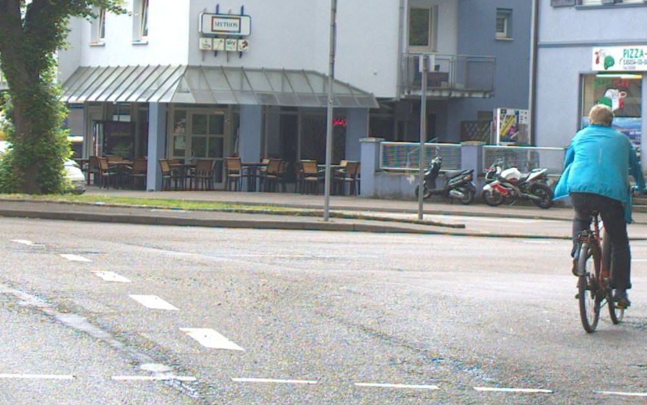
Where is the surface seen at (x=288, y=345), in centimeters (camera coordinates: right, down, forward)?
(-24, 98, 1527)

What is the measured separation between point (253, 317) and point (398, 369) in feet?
11.7

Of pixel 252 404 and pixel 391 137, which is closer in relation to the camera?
pixel 252 404

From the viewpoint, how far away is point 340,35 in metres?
60.6

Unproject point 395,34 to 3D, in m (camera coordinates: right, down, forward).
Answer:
(1.98, -4.58, 60.86)

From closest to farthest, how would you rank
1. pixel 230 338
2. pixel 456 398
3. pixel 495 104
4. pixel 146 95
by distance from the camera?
pixel 456 398 < pixel 230 338 < pixel 146 95 < pixel 495 104

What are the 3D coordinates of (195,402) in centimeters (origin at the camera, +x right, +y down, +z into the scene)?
(-69, 107, 1195)

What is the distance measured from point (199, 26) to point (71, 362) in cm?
4585

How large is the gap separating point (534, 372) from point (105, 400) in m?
3.51

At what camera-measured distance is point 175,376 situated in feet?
43.1

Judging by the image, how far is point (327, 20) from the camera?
60459 millimetres

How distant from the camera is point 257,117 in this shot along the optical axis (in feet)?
209

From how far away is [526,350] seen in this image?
15876 mm

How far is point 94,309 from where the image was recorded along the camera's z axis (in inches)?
696

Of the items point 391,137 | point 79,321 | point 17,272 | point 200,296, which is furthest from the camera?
point 391,137

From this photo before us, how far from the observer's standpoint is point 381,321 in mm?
17751

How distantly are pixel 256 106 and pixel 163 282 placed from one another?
1673 inches

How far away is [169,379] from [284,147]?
49.3 metres

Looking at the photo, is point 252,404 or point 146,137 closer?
point 252,404

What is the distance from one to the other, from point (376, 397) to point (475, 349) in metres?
3.29

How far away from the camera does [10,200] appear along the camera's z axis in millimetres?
38765

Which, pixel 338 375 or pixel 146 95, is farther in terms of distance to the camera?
pixel 146 95

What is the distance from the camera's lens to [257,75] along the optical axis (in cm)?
5939
